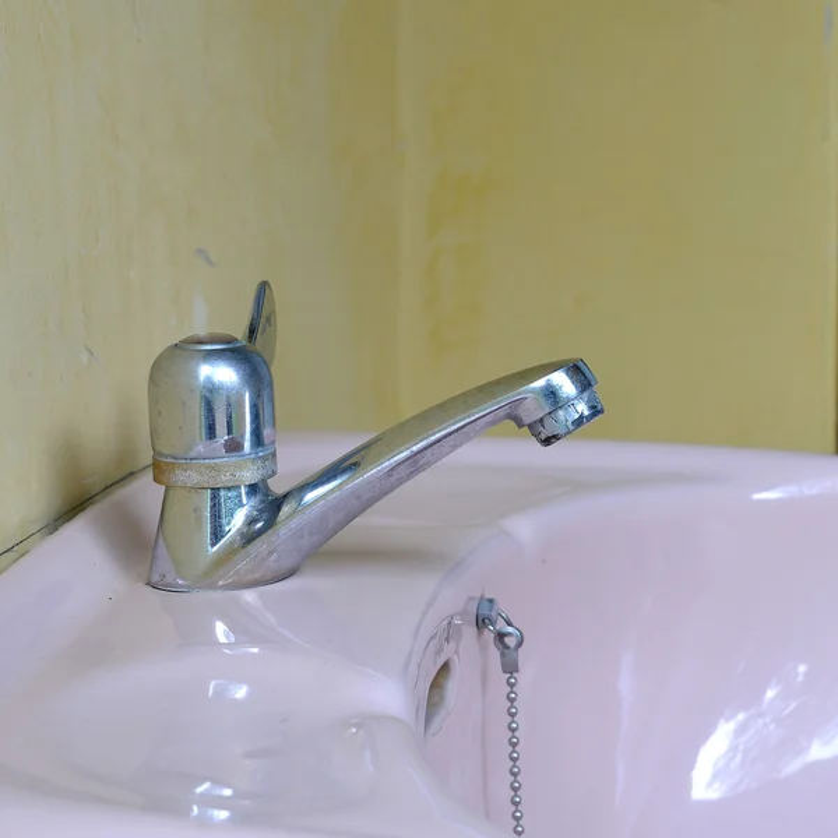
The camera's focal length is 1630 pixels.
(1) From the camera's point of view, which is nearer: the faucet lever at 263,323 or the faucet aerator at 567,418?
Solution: faucet aerator
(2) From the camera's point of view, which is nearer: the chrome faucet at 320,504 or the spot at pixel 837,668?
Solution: chrome faucet at 320,504
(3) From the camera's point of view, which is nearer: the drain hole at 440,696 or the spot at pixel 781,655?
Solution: drain hole at 440,696
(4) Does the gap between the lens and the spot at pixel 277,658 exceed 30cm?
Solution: Yes.
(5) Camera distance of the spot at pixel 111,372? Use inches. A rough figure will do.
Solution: 23
